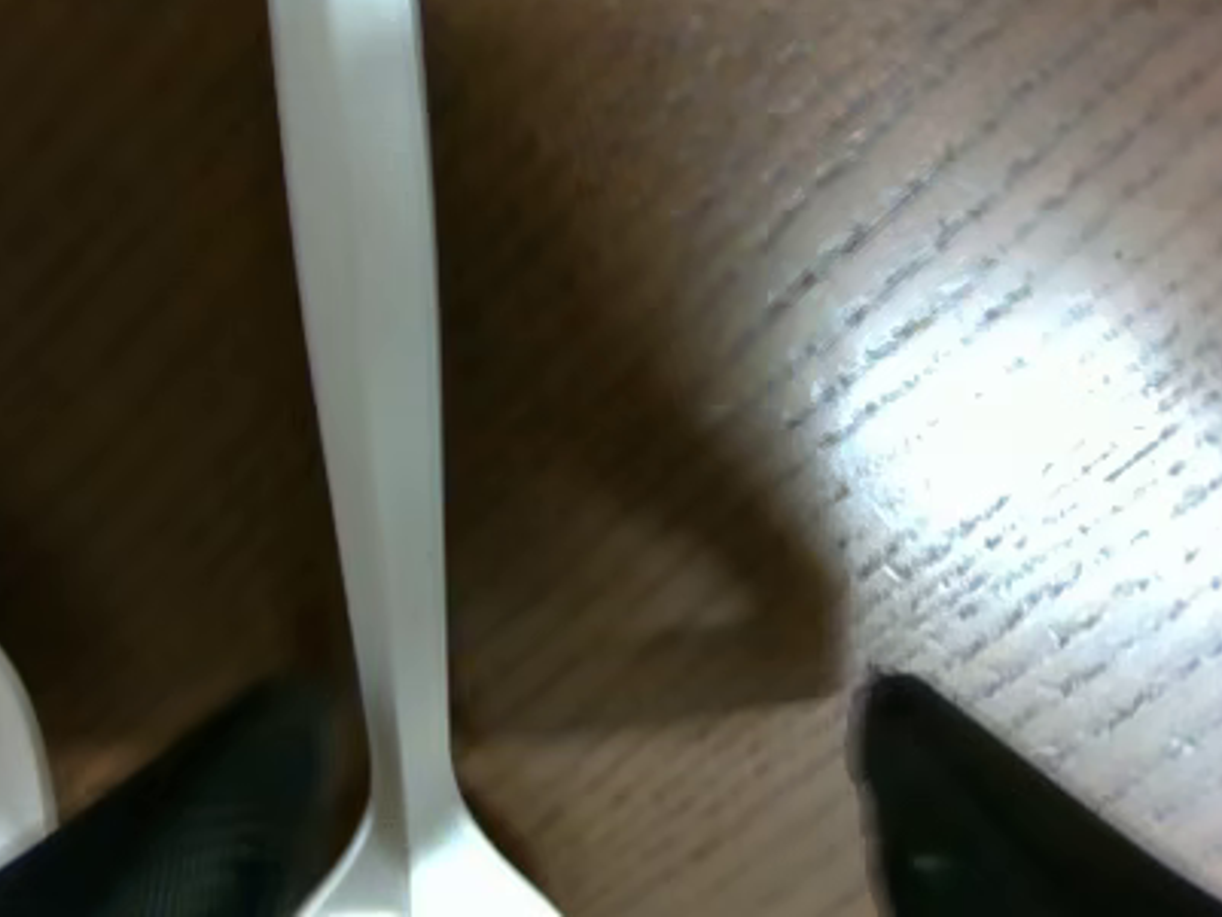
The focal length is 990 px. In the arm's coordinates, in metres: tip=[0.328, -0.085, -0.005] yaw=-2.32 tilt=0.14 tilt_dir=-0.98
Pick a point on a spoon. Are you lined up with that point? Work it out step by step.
Spoon: at (422, 866)
Where the gripper would land: (568, 680)
Error right in the image ~ -0.015 m
Error up in the image ~ -0.016 m
Image right, in the arm's axes = (cos(yaw), sin(yaw)) = (cos(-2.32), sin(-2.32)) = (-0.681, -0.732)
Image up, in the arm's axes = (-sin(yaw), cos(yaw)) = (0.732, -0.681)
Move = error right * image right + error up * image up = -0.015 * (-0.681, -0.732) + (-0.016) * (0.732, -0.681) = (-0.001, 0.022) m
Goal = tip + move = (0.328, -0.085) + (-0.001, 0.022) = (0.327, -0.063) m
Length of the move = sqrt((-0.001)**2 + 0.022**2) = 0.022 m
Lined up (within 0.02 m)? 0.022 >= 0.02, so no
